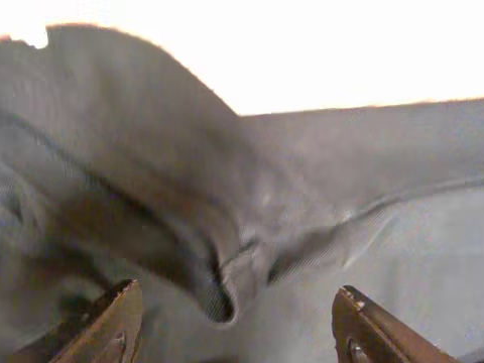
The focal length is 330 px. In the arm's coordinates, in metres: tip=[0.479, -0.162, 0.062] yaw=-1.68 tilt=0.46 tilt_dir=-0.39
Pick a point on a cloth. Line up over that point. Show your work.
Cloth: at (219, 271)
Where the gripper would land: (221, 251)
Error right in the image ≈ 0.000 m
Error up in the image ≈ -0.009 m
Image right, in the arm's axes = (cos(yaw), sin(yaw)) = (cos(-1.68), sin(-1.68)) = (-0.109, -0.994)
Image up, in the arm's axes = (-sin(yaw), cos(yaw)) = (0.994, -0.109)
Move = error right · image right + error up · image up = 0.000 · (-0.109, -0.994) + (-0.009) · (0.994, -0.109) = (-0.009, 0.001) m
Target = tip + move = (0.479, -0.162) + (-0.009, 0.001) = (0.470, -0.161) m
Distance to move = √((-0.009)² + 0.001²) = 0.009 m
Lined up to begin with (within 0.02 m)? 0.009 < 0.02, so yes
